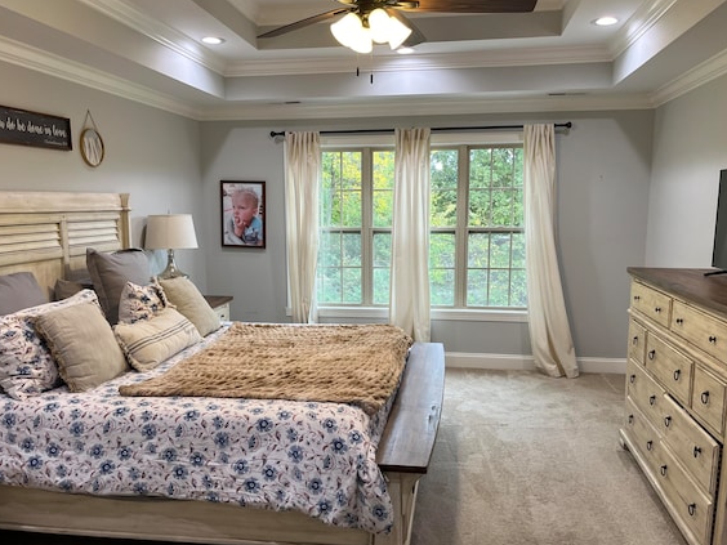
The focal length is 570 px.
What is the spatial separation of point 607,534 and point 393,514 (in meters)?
1.12

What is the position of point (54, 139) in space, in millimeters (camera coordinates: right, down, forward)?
(-1804, -775, 3318)

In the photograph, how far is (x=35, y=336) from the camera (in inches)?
99.1

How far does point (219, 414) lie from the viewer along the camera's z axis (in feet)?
7.44

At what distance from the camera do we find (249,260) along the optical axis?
17.3 ft

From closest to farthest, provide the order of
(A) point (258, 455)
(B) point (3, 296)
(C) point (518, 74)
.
(A) point (258, 455), (B) point (3, 296), (C) point (518, 74)

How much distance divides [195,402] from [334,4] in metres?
2.67

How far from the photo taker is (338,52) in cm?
420

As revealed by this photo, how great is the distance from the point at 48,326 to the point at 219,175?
289cm

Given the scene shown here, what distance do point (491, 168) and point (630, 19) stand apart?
5.64 ft

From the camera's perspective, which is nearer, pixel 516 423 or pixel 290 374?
pixel 290 374

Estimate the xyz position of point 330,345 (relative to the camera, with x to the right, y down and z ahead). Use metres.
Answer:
(-0.19, 0.43, 3.30)

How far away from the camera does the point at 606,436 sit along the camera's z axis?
11.8 feet

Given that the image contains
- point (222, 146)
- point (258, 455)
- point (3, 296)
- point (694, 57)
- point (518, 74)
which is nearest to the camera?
point (258, 455)

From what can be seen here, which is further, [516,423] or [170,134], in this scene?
[170,134]

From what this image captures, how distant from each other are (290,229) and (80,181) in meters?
1.90

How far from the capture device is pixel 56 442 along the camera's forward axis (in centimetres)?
229

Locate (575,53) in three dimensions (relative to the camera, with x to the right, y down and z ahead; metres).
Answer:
(1.52, -1.57, 4.13)

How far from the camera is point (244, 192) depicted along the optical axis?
16.9 feet

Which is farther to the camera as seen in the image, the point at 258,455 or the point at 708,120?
the point at 708,120

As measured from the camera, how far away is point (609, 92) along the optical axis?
4.46 meters

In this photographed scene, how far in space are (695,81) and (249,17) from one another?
2970mm

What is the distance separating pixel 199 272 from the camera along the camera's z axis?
519cm
